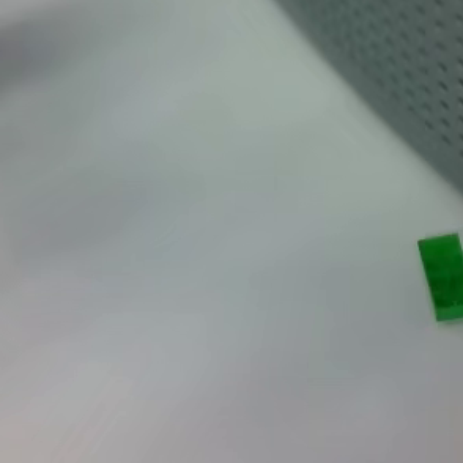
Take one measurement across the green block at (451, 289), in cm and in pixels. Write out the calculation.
Actual size: about 3.2 cm
Opposite edges: (439, 239), (459, 318)
Size in the image = sqrt((459 - 439)^2 + (318 - 239)^2) = 81 px
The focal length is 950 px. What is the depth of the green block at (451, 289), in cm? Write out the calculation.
Depth = focal length * actual size / size in the image = 950 * 3.2 / 81 = 37.5 cm
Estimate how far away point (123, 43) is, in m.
0.493
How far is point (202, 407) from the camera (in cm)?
36.1
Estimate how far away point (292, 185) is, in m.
0.416
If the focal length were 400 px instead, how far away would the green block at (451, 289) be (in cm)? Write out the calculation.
Depth = focal length * actual size / size in the image = 400 * 3.2 / 81 = 15.8 cm
